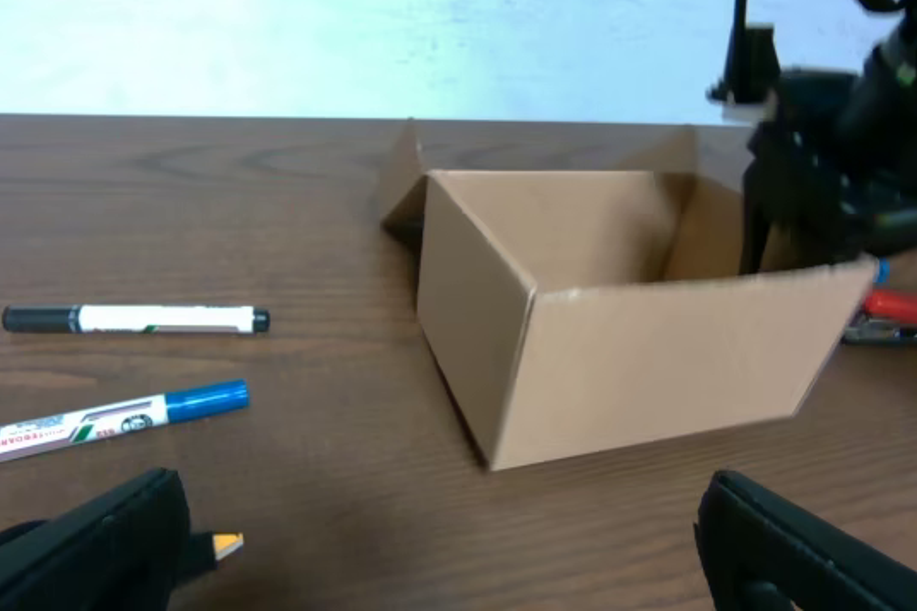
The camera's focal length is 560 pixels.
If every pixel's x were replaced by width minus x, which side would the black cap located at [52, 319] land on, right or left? Right.
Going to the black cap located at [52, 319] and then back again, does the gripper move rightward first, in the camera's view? No.
